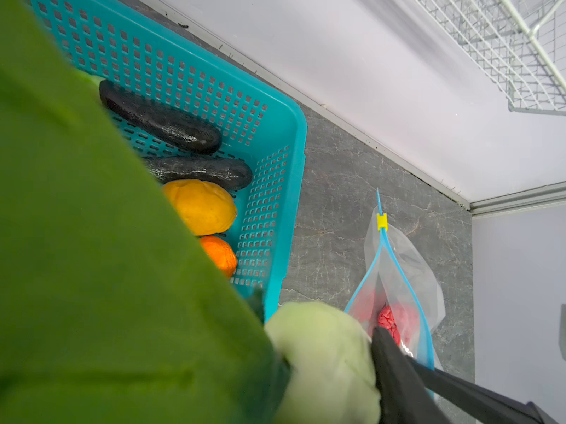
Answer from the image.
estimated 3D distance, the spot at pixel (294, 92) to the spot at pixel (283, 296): 34 cm.
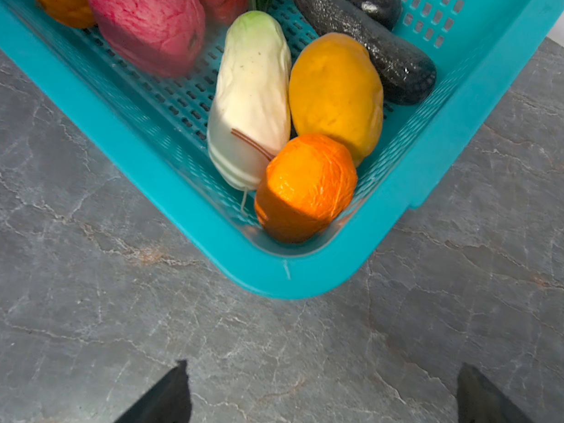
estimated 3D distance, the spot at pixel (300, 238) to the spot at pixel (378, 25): 15 cm.
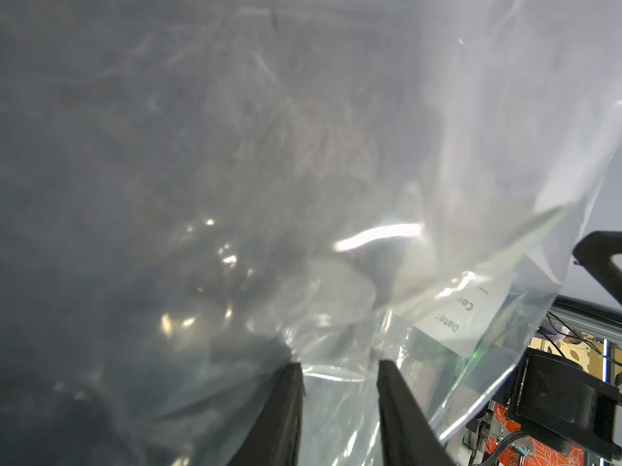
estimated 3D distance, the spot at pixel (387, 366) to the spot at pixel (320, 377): 4 cm.
